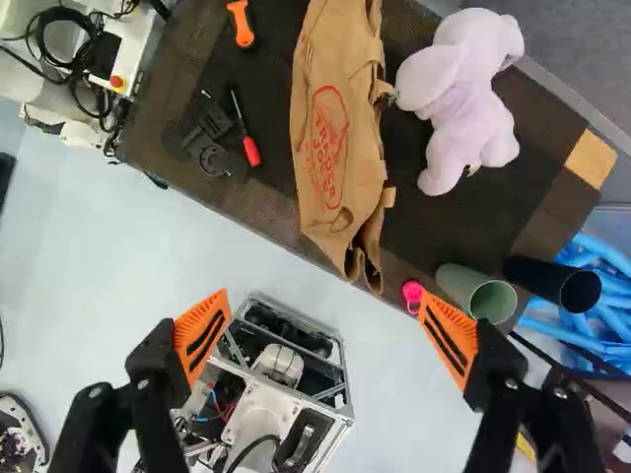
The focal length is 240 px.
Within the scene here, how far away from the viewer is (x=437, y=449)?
1458 millimetres

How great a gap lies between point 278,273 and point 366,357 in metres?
0.698

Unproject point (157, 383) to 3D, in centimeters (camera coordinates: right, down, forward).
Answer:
(-7.5, 6.2, 10.4)

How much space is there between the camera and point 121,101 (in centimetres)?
69.6

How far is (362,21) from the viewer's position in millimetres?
234

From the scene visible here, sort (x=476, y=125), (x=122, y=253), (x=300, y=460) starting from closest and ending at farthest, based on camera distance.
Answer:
(x=476, y=125) → (x=300, y=460) → (x=122, y=253)

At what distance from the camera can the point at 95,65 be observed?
63.3 centimetres

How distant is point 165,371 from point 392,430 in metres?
1.772

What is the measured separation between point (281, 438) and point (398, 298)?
618 mm

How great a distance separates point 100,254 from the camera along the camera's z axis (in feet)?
4.124

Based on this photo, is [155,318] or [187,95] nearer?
[187,95]

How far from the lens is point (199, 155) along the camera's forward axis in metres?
0.548

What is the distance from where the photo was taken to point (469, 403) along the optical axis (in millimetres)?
119

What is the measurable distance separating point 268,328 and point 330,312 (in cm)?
35.5

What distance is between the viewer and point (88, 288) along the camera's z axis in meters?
1.284

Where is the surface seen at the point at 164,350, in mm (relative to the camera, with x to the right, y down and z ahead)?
(-79, 51, 114)

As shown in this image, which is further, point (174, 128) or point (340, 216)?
point (174, 128)

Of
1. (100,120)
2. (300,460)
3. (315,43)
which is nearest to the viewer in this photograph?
(315,43)

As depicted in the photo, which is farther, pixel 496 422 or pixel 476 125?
pixel 476 125

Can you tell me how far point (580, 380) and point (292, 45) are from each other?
1466mm

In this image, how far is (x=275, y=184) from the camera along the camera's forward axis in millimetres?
565

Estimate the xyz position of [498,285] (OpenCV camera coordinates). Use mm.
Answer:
(343, 77, 461)

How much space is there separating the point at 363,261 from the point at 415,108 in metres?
0.374
